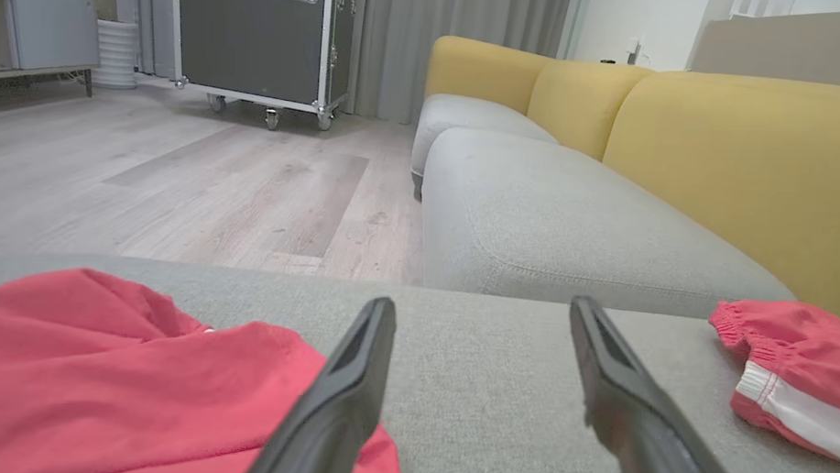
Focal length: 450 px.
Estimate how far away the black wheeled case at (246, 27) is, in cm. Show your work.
Physical size ~ 72.1 cm
Edge pixels: (181, 27), (337, 28)
Size in pixels = sqrt((337 - 181)**2 + (28 - 27)**2) = 156 px
Depth = focal length * physical size / size in pixels = 450 * 72.1 / 156 = 208.0 cm
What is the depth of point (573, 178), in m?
0.97
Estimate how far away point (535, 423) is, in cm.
24.8
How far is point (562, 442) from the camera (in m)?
0.24
